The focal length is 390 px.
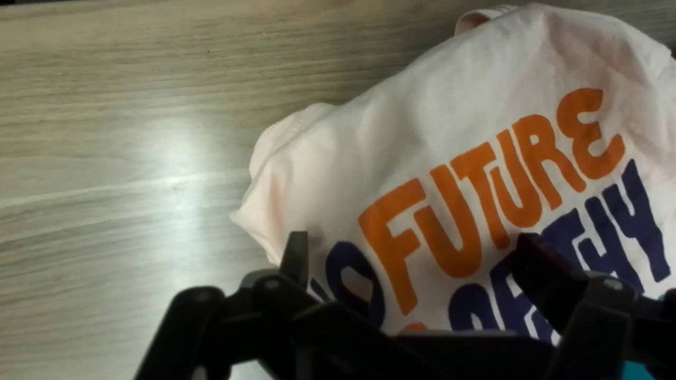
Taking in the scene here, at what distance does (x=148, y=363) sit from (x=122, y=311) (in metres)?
0.16

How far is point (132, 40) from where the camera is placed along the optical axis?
0.22 m

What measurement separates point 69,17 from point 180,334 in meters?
0.22

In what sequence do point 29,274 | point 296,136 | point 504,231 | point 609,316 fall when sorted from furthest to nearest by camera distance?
point 29,274, point 296,136, point 504,231, point 609,316

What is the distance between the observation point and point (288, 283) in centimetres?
11.5

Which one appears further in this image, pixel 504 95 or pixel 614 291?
pixel 504 95

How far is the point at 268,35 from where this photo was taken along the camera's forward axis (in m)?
0.23

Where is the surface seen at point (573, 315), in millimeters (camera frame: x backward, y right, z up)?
(-93, 57, -30)

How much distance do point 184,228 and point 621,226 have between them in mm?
220

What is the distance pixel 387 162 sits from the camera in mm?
159

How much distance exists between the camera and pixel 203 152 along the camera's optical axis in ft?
0.73

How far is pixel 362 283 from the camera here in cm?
15.0

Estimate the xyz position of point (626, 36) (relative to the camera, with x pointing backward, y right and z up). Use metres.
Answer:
(-0.170, 0.126, 0.068)

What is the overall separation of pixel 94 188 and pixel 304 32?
150mm

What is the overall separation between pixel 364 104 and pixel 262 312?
0.10m

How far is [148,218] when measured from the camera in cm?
21.8

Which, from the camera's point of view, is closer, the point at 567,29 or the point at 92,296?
the point at 567,29

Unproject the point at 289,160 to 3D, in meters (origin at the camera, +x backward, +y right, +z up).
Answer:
(-0.180, -0.023, 0.015)

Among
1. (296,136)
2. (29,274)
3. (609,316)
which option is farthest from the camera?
(29,274)

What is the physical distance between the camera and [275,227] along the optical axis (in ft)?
0.62

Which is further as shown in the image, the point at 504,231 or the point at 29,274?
the point at 29,274

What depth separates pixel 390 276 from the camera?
0.15m

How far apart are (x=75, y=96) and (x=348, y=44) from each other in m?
0.16
